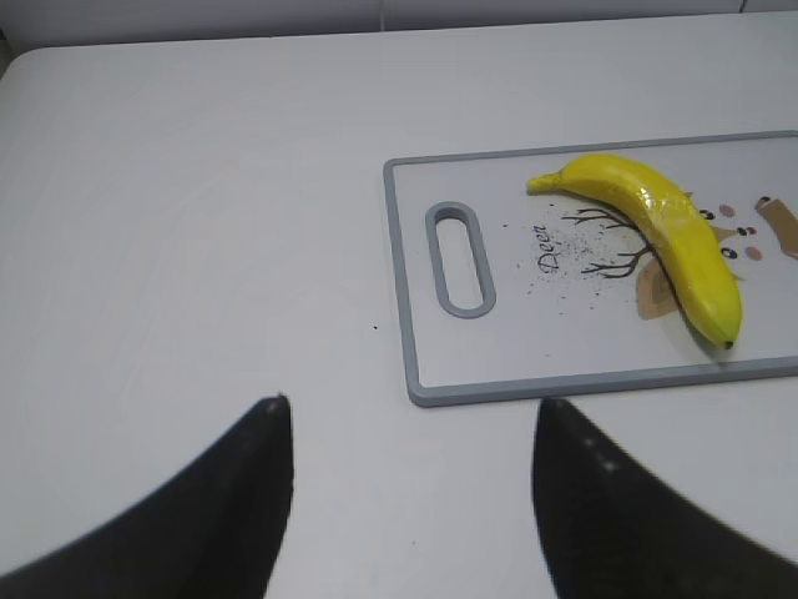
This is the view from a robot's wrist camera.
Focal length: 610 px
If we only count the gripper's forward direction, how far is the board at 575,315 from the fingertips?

Around 27.8 centimetres.

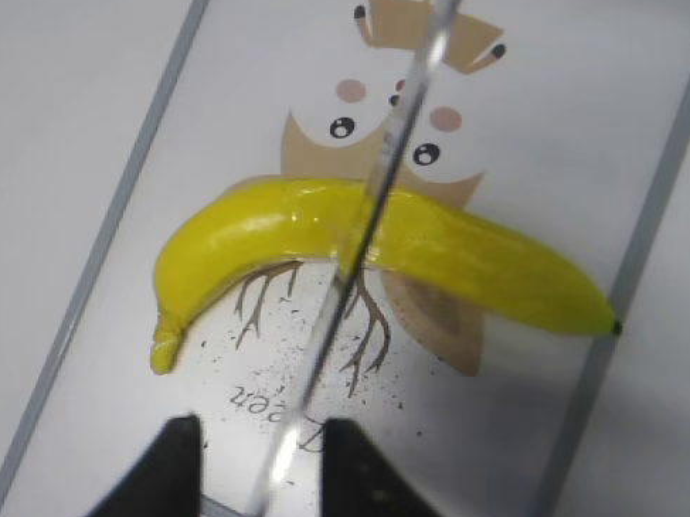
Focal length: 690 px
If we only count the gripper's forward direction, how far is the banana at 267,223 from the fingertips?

Around 16.8 centimetres.

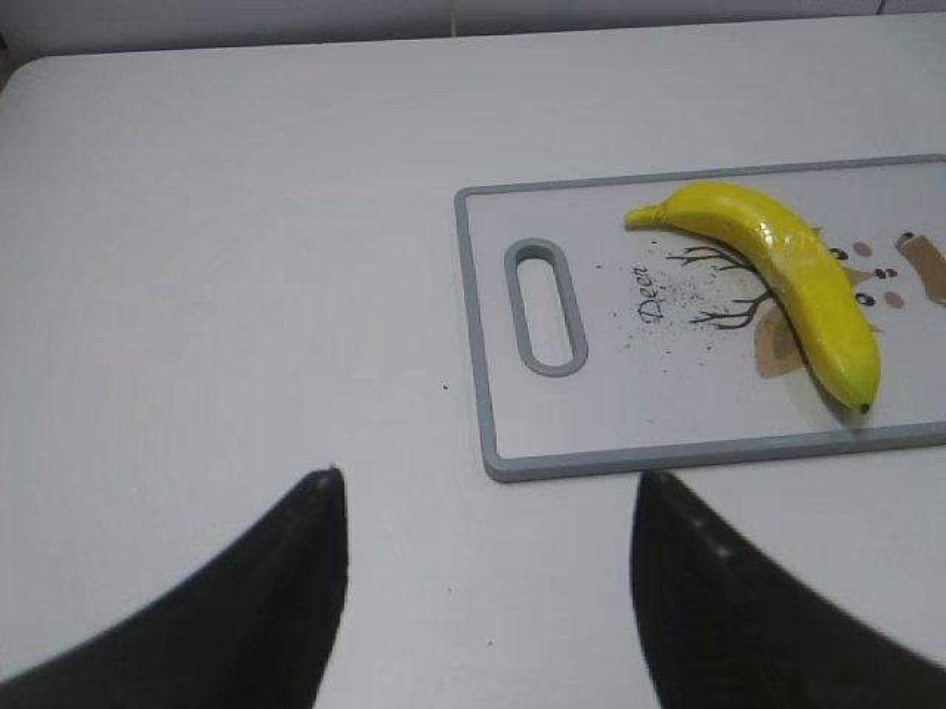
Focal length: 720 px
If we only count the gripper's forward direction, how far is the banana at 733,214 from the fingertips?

Around 35.0 centimetres.

